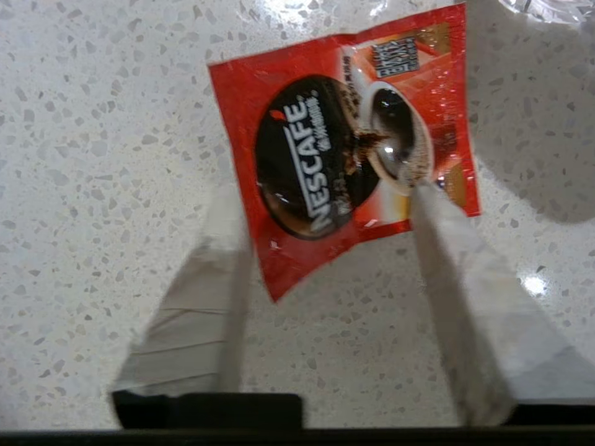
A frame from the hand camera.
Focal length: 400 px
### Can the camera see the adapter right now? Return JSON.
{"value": false}

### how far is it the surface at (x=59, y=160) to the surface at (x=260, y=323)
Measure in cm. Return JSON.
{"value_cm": 8.1}

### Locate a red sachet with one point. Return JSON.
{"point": [347, 142]}

